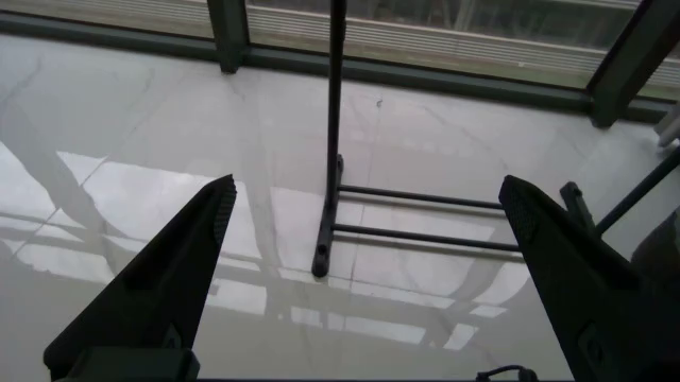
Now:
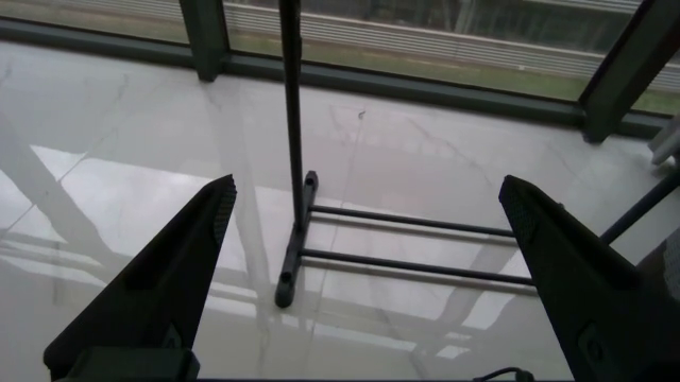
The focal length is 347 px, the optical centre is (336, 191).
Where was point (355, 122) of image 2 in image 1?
[374, 110]
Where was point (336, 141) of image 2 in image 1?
[357, 128]
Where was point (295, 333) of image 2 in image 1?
[333, 300]
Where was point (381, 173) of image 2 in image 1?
[402, 157]
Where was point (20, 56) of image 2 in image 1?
[50, 52]
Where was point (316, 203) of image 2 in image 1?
[343, 183]
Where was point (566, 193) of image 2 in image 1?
[577, 175]
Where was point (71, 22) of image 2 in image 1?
[97, 19]
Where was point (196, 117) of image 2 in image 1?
[222, 106]
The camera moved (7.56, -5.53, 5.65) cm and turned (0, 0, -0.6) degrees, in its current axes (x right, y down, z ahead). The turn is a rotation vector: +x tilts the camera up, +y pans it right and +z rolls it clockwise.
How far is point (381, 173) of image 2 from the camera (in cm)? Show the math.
In image 1: (402, 157)
Lens distortion: small
Without the rotation = (402, 157) rotated by (0, 0, 0.6) degrees = (402, 158)
Parallax in x = 402 - 381 = 21 px
Pixels from centre = 402 - 336 = 66 px
Depth = (focal length * move right - pixels from centre * move ahead) / parallax = (347 * 7.56 - 66 * 5.65) / 21 = (2623.32 - 372.9) / 21 = 2250.42 / 21 = 107.2 cm
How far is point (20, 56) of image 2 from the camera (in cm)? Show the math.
In image 1: (50, 52)
Lens distortion: small
Without the rotation = (50, 52) rotated by (0, 0, 0.6) degrees = (51, 49)
Parallax in x = 51 - 20 = 31 px
Pixels from centre = 51 - 336 = -285 px
Depth = (focal length * move right - pixels from centre * move ahead) / parallax = (347 * 7.56 - (-285) * 5.65) / 31 = (2623.32 - (-1610.25)) / 31 = 4233.57 / 31 = 136.6 cm
